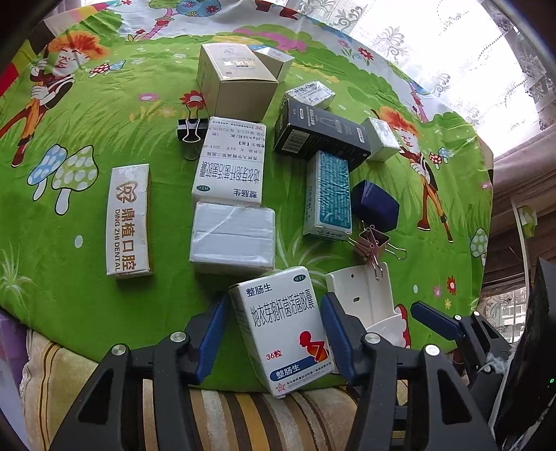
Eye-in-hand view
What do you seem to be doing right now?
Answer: I seem to be grasping a small white box with Chinese text from among other boxes.
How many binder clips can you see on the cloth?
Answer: Two.
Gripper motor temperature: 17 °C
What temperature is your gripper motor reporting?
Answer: 17 °C.
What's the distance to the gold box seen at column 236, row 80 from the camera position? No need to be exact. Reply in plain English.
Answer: Estimated at 13 centimeters.
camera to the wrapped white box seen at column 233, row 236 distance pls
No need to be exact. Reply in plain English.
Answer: I'd say 11 centimeters.
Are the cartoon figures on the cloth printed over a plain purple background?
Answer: No, the background is mostly green.
